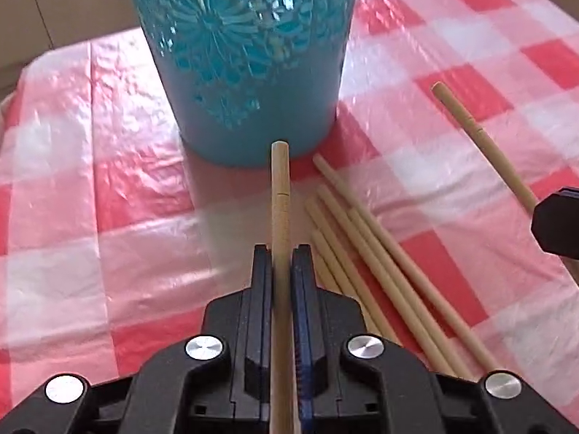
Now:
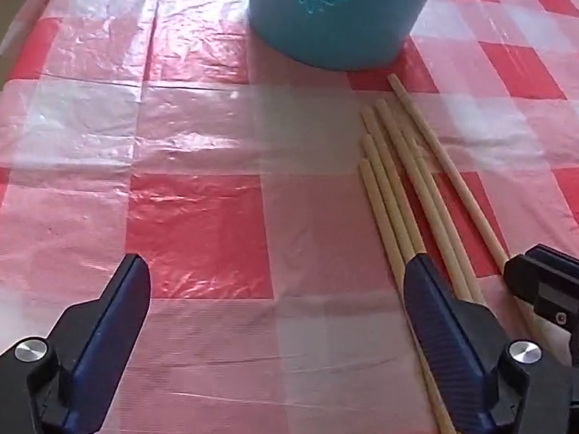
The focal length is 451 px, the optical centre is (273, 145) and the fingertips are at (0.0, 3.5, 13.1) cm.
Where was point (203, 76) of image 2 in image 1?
[151, 214]
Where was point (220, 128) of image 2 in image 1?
[177, 264]
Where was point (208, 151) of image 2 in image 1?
[172, 290]
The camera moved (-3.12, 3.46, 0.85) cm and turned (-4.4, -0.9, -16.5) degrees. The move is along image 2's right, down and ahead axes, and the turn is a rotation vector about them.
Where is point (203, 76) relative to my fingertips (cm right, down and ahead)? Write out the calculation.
Match in image 1: (151, 214)
Lens distortion: small
With the camera's turn undone = (151, 214) rotated by (4.4, 0.9, 16.5) degrees = (150, 143)
Disparity in y = 143 - 76 = 67 px
Pixels from centre = 143 - 145 = -2 px
Depth = (focal length · move down - pixels from centre · move ahead) / disparity = (451 · 3.46 - (-2) · 0.85) / 67 = (1560.46 - (-1.7)) / 67 = 1562.16 / 67 = 23.3 cm
Right of the camera = (x - centre x) · depth / focal length = (203 - 273) · 23.3 / 451 = -3.6 cm
Down from the camera = (y - centre y) · depth / focal length = (76 - 145) · 23.3 / 451 = -3.6 cm
From the fingertips = (right, down, depth) - fingertips = (-3.6, -3.6, 23.3) - (0.0, 3.5, 13.1) = (-3.6, -7.1, 10.2) cm
Between the fingers? no
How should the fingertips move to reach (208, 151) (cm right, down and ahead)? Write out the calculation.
Match in image 1: (172, 290)
Lens distortion: too large to triangulate
Depth ≈ 19.8 cm
Right of the camera = (x - centre x) · depth / focal length = (208 - 273) · 19.8 / 451 = -2.9 cm
Down from the camera = (y - centre y) · depth / focal length = (151 - 145) · 19.8 / 451 = 0.3 cm
From the fingertips = (right, down, depth) - fingertips = (-2.9, 0.3, 19.8) - (0.0, 3.5, 13.1) = (-2.9, -3.2, 6.7) cm
Between the fingers? no
